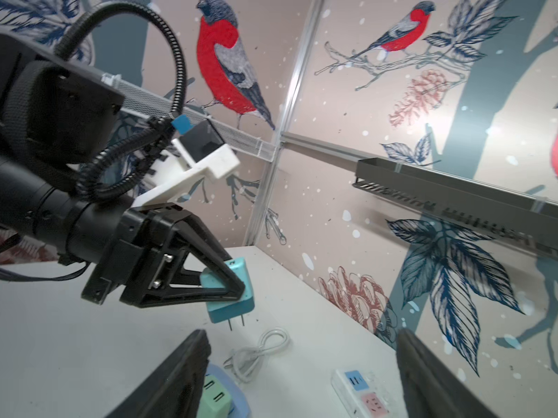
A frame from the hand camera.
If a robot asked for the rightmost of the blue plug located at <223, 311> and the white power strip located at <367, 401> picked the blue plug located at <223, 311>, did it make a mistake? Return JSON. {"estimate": "yes"}
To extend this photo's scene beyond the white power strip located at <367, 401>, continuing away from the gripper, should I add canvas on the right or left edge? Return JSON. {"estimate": "right"}
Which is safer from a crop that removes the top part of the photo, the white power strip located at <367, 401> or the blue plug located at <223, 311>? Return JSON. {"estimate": "the white power strip"}
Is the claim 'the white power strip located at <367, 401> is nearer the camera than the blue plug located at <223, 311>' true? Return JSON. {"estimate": "no"}
